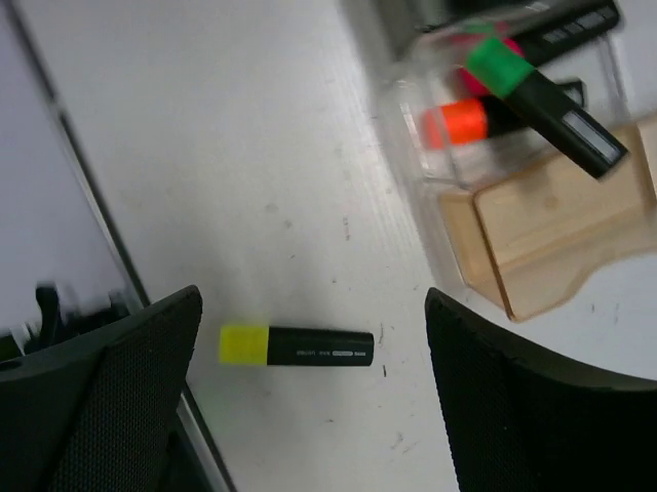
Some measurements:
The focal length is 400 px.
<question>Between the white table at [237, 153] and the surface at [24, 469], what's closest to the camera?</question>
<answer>surface at [24, 469]</answer>
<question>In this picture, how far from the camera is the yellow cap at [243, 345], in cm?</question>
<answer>26.7</answer>
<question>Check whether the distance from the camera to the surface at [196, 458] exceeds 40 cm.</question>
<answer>No.</answer>
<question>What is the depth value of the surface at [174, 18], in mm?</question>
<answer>249</answer>
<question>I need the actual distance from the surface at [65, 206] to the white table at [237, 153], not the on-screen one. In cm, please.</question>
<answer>11.7</answer>
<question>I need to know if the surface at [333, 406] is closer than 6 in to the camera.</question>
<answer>No.</answer>
